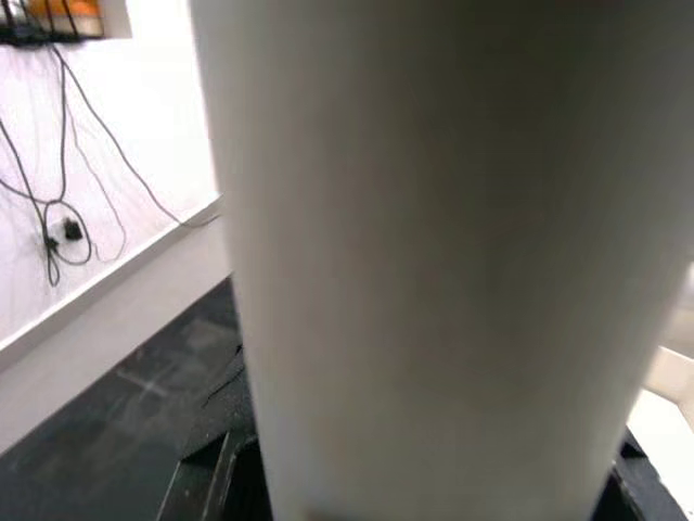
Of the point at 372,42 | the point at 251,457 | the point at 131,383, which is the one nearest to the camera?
the point at 372,42

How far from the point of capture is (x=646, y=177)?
4.0cm

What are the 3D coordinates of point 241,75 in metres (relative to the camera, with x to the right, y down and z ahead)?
(-0.010, -0.017, 0.041)

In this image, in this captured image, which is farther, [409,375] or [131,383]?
[131,383]

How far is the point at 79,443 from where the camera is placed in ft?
1.082

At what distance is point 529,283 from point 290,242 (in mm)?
24

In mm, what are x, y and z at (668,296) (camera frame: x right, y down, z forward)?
(35, 5, 48)

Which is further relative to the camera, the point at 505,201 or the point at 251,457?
the point at 251,457

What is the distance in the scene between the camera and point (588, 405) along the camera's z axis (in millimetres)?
51

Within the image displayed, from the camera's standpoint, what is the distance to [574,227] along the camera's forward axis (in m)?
0.041

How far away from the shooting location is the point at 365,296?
46mm

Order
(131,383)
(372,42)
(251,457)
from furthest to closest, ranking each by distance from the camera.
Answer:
(131,383), (251,457), (372,42)

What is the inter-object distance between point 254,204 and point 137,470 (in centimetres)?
31.7

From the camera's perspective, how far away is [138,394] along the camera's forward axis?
1.188 feet

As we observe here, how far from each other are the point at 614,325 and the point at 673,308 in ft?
0.035

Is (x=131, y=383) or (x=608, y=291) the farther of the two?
(x=131, y=383)

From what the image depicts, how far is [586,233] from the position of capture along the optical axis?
0.041 meters

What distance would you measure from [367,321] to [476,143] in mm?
21

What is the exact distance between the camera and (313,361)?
5.1 cm

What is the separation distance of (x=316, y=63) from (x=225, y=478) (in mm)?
55

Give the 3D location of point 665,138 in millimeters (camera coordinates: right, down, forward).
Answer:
(28, -10, 39)

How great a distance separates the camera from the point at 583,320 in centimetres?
4.5
